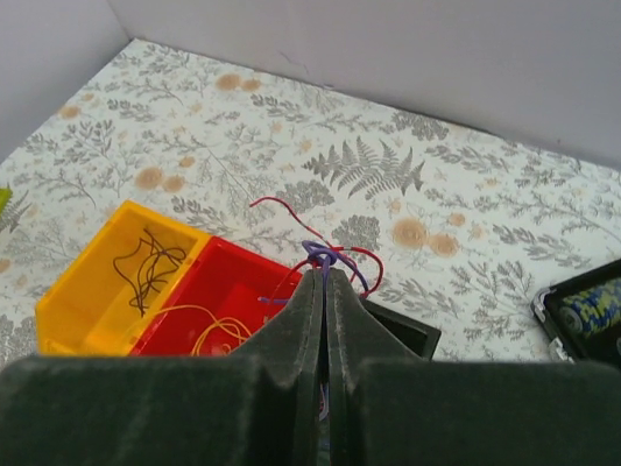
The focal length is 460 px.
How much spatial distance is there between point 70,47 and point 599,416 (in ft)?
2.944

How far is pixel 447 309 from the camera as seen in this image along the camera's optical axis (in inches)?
18.47

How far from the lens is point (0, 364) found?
519mm

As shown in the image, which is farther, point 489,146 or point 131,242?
point 489,146

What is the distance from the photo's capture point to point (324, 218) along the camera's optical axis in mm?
552

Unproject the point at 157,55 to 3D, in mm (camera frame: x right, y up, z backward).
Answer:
(-260, 303, -781)

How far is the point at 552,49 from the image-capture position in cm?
45.4

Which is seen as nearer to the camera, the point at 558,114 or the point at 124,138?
the point at 558,114

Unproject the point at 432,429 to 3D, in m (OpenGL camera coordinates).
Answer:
(0.008, -0.013, -0.031)

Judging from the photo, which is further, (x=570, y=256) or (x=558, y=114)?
(x=558, y=114)

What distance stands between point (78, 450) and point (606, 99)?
572 millimetres

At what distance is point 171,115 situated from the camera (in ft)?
2.269

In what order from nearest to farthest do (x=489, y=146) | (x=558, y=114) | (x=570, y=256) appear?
(x=570, y=256), (x=558, y=114), (x=489, y=146)

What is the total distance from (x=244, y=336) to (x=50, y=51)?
585 mm

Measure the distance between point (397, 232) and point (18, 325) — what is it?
45.2 centimetres

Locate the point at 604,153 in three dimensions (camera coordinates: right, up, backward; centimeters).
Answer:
(35.1, 9.5, -52.5)

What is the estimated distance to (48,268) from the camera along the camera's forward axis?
57.9cm

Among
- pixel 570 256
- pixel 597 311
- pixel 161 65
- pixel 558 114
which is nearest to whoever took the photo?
pixel 597 311

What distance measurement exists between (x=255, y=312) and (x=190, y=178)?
22.4 cm

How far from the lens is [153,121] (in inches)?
27.23

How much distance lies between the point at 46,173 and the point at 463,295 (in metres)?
0.595

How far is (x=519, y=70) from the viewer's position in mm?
492

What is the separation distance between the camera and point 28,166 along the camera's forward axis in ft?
2.241
